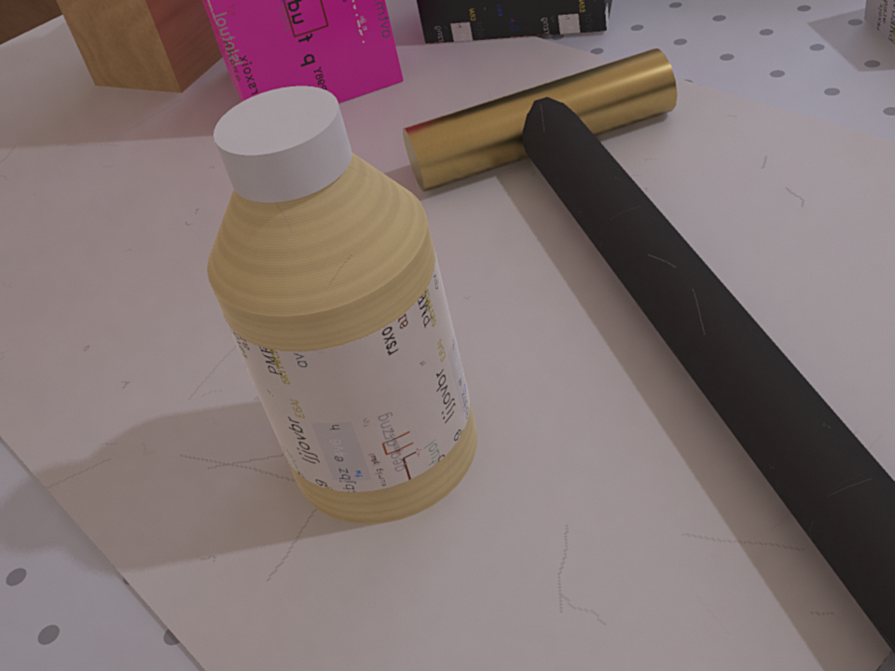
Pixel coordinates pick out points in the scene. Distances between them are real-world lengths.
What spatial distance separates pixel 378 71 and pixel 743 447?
28.0 cm

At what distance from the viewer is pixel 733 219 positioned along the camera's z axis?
0.36m

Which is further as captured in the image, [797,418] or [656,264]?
[656,264]

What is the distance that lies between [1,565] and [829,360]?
26.1cm

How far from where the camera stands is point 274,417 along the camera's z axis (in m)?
0.27

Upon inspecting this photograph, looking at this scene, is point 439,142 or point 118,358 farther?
point 439,142

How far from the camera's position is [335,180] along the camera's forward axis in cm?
23.5

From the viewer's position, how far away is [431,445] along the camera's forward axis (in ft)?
0.91

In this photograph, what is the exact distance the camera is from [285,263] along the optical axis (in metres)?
0.24

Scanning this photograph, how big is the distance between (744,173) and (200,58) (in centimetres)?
29.6

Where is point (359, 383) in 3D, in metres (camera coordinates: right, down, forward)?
(-0.022, 0.012, 0.253)

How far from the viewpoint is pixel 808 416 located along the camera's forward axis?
0.850 ft

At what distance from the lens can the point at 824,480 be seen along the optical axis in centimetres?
24.6

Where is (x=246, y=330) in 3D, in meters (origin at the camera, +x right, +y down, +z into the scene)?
(-0.050, -0.001, 0.248)

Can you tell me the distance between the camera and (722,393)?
27.9 centimetres

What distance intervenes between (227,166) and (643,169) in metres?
0.21
